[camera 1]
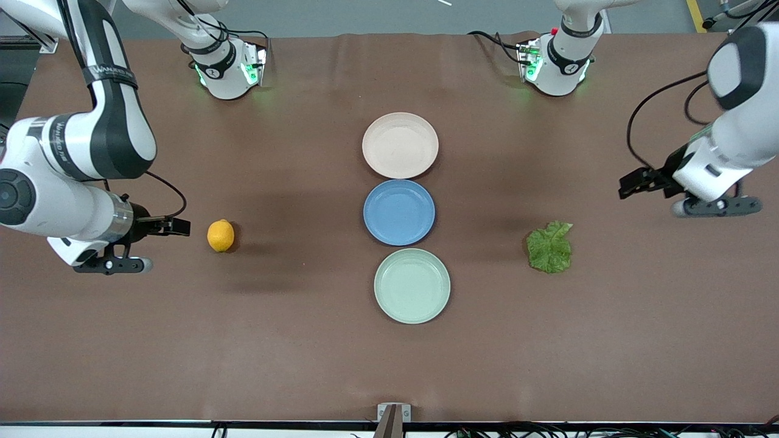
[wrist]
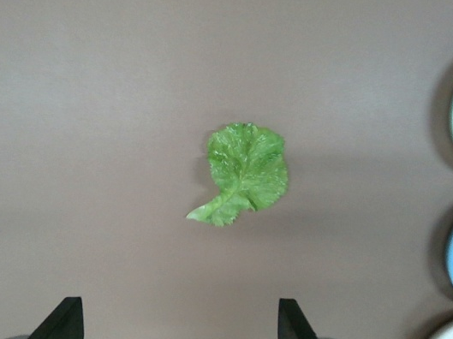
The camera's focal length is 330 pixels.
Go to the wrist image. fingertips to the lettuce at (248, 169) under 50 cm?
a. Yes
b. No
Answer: a. Yes
